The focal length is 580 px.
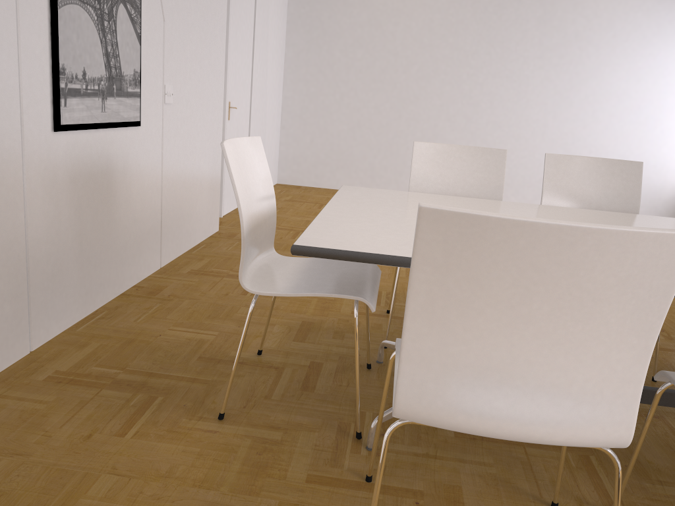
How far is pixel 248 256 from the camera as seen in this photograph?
2.09m

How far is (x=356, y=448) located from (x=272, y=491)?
0.35m

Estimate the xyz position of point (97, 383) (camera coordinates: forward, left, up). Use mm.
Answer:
(2169, 892, -531)

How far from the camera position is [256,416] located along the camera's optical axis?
6.68 ft

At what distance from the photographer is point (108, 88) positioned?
107 inches

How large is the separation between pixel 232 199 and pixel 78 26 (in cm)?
316

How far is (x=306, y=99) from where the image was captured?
7331 mm

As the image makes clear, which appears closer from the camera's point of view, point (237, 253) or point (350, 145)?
point (237, 253)

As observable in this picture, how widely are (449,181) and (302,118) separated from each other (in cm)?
468

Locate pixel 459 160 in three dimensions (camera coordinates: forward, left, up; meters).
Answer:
(3.00, -0.62, 0.41)

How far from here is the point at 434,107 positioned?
23.5 ft

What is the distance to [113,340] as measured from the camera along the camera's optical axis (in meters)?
2.54

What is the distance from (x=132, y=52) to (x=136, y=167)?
1.94 feet

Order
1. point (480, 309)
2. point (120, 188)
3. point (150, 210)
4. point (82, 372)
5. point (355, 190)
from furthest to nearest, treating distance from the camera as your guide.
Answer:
point (150, 210)
point (120, 188)
point (355, 190)
point (82, 372)
point (480, 309)

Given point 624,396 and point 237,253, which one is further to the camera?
point 237,253

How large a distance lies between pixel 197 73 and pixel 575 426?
135 inches

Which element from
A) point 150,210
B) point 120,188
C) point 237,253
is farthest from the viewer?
point 237,253

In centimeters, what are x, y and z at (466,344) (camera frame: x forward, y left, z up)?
(113, -25, -20)

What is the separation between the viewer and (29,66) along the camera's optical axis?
217 cm

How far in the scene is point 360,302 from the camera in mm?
3301

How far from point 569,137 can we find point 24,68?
6343mm

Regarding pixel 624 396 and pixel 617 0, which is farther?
pixel 617 0

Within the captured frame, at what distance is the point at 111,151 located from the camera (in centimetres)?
285
